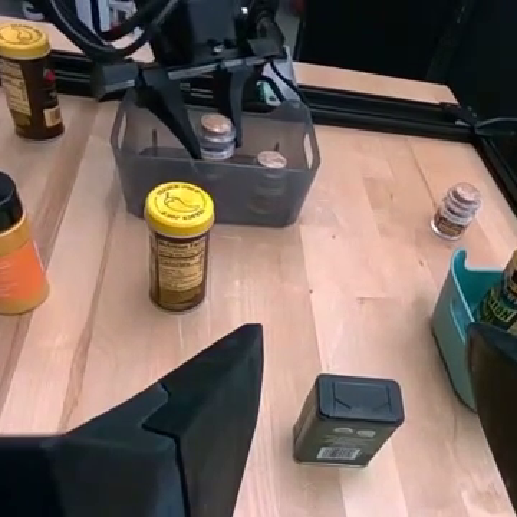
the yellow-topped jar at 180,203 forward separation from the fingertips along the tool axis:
23.6 centimeters
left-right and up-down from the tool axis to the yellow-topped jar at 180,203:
11.2 centimeters left; 2.3 centimeters down
